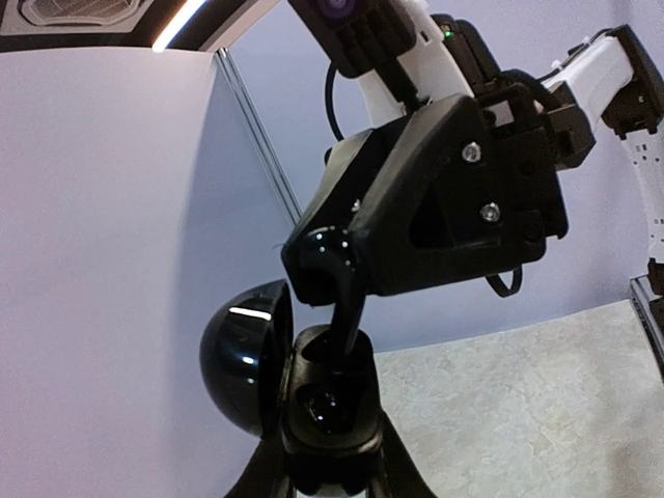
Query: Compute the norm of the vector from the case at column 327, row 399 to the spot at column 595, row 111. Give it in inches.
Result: 12.7 inches
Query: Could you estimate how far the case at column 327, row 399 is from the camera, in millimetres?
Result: 67 millimetres
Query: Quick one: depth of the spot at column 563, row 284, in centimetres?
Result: 64.5 centimetres
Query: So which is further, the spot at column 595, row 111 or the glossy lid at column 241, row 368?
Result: the spot at column 595, row 111
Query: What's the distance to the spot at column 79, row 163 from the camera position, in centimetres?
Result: 51.6 centimetres
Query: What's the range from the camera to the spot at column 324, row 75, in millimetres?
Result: 778 millimetres
